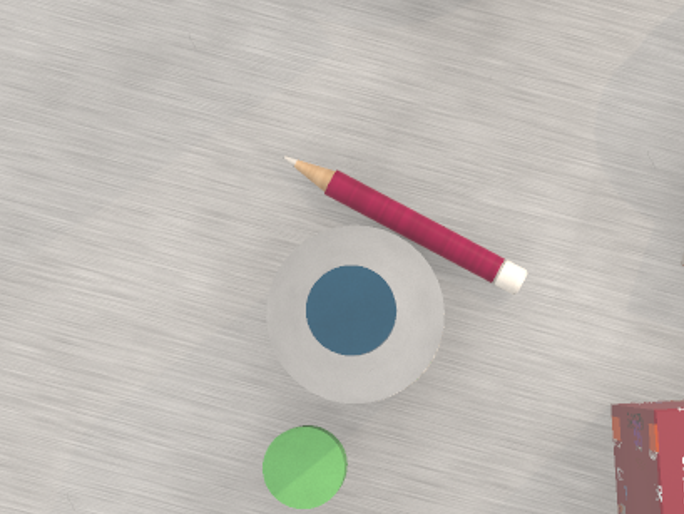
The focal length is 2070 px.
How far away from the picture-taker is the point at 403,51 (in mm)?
828

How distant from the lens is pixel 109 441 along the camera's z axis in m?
0.824

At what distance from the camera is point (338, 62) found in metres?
0.829

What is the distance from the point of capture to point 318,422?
0.821 metres

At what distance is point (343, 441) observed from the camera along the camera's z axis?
820mm

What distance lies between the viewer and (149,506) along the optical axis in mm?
822

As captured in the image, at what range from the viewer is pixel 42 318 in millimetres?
828
